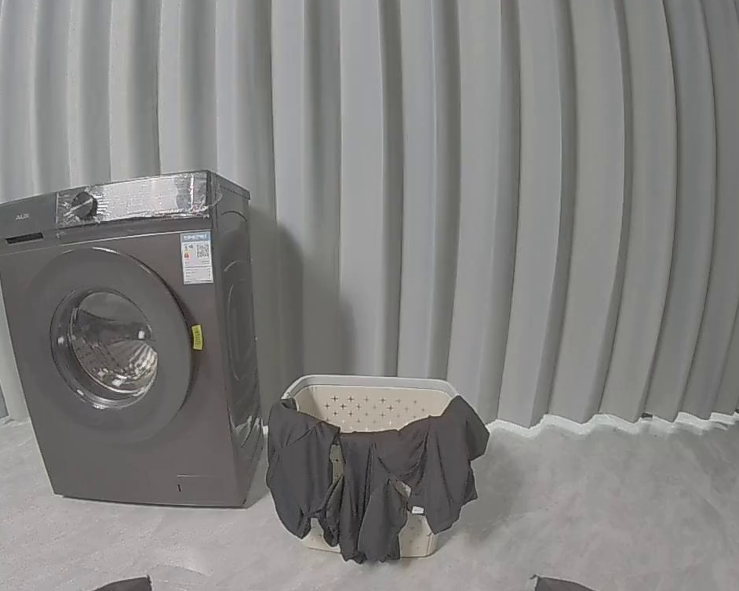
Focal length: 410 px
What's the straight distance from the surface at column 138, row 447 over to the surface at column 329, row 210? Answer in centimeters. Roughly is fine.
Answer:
93 centimeters
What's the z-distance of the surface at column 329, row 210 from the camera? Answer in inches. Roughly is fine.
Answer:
54 inches
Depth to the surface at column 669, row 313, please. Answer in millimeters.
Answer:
1424 millimeters
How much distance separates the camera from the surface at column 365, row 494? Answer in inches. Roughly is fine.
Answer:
28 inches
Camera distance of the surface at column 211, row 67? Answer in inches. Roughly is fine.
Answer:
50 inches
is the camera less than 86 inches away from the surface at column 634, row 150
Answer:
Yes
